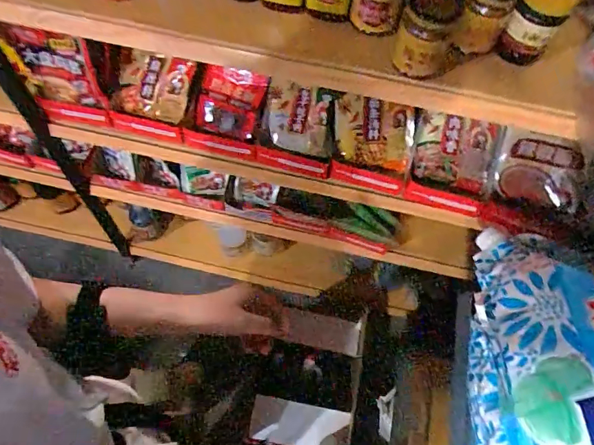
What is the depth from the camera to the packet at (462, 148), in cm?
88.6
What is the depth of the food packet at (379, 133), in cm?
87.4
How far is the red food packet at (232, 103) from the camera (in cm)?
89.8
